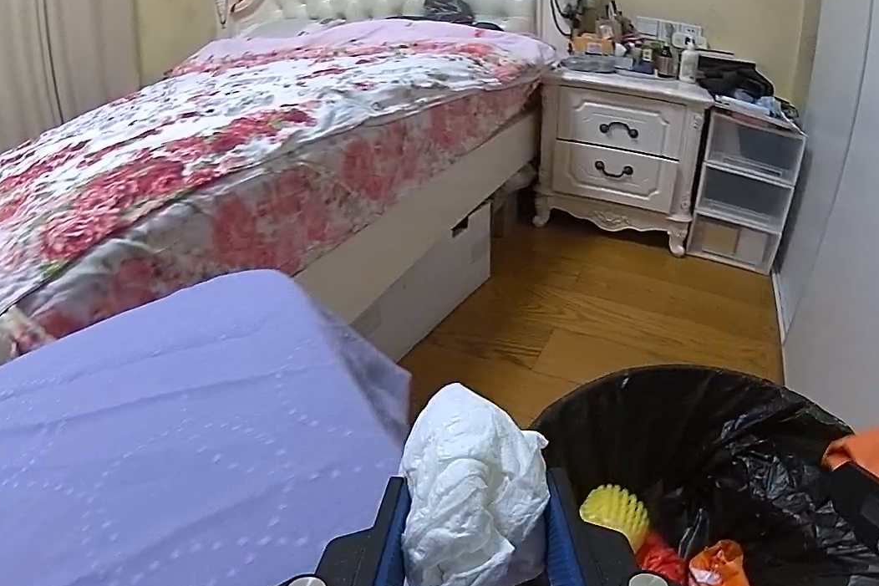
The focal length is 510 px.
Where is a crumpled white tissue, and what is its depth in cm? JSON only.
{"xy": [472, 496], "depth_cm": 9.9}
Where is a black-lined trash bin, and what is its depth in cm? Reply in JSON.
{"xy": [786, 462], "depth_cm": 32.2}
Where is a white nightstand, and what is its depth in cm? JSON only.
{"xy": [626, 145], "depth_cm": 145.3}
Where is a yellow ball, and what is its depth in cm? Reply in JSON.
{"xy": [614, 510], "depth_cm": 30.0}
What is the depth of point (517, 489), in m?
0.104
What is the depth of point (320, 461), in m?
0.195
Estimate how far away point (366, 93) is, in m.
0.824
